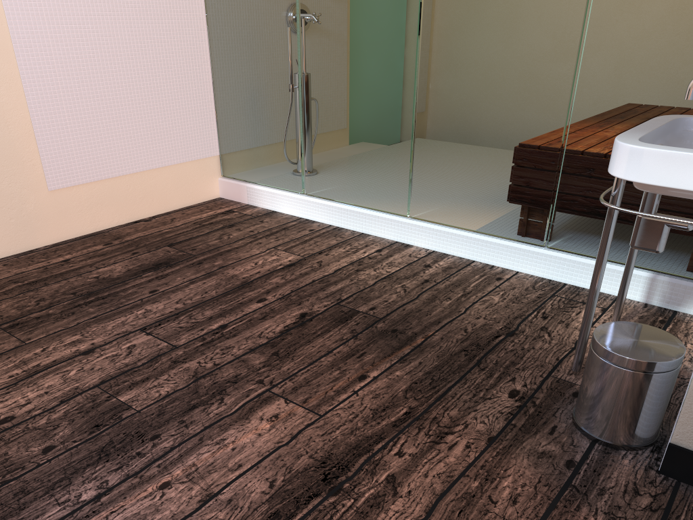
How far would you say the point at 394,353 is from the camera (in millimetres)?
2013

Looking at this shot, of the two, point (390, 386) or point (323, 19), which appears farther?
point (323, 19)

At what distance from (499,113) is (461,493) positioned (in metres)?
1.63

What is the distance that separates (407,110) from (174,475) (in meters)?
1.91

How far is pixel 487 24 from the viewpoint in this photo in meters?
2.39

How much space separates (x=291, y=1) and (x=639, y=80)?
65.8 inches

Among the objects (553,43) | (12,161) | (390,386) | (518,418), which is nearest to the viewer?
(518,418)

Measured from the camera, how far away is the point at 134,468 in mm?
1509

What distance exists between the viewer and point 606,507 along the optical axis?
1.40 m

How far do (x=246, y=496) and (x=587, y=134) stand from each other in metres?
1.80

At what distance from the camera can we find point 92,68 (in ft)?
9.43

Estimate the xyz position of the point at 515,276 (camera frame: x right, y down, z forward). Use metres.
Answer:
(0.73, -0.03, 2.61)

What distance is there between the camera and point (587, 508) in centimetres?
140

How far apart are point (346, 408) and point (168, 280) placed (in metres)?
1.18

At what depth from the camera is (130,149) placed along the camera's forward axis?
3.15m

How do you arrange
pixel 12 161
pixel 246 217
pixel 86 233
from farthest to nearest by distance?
pixel 246 217 → pixel 86 233 → pixel 12 161

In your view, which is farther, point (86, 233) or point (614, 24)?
point (86, 233)

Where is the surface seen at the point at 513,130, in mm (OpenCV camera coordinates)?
(689, -632, 2466)

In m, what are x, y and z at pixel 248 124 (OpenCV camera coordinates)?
(-0.55, -0.90, 3.39)

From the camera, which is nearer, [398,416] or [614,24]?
[398,416]

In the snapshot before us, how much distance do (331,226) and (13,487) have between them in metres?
2.07

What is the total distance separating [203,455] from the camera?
61.1 inches

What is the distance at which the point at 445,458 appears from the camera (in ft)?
5.07
